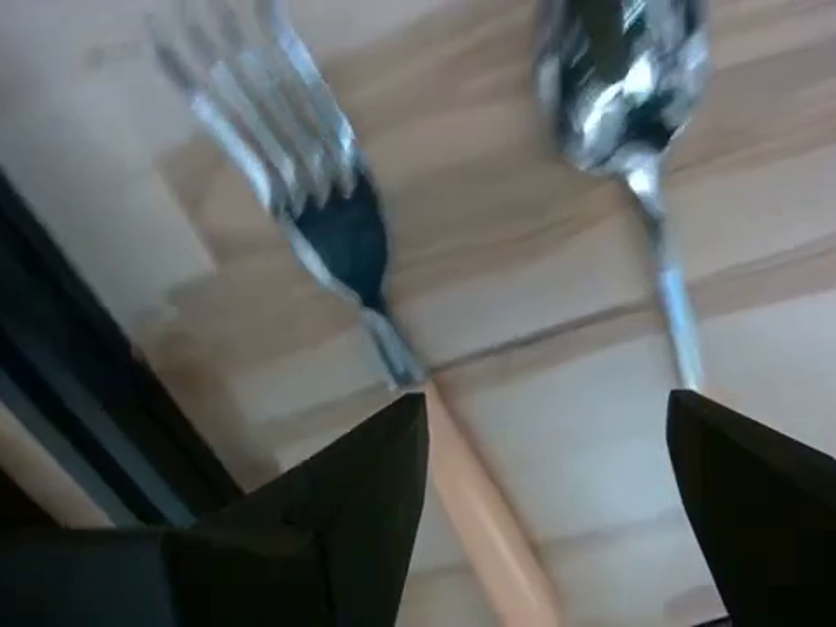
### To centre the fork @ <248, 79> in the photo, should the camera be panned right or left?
Left.

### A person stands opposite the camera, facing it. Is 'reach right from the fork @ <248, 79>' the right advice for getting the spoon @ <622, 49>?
No.

